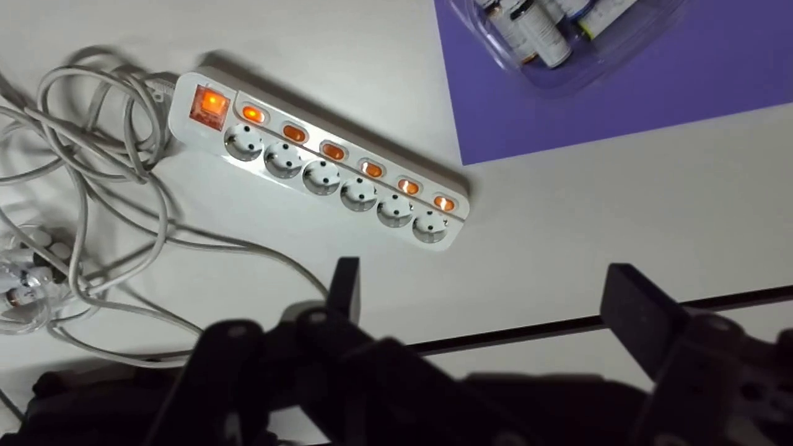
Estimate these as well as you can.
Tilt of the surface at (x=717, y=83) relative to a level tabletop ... 1°
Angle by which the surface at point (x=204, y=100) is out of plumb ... 84°
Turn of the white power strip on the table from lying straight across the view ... 25°
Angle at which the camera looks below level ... 63°
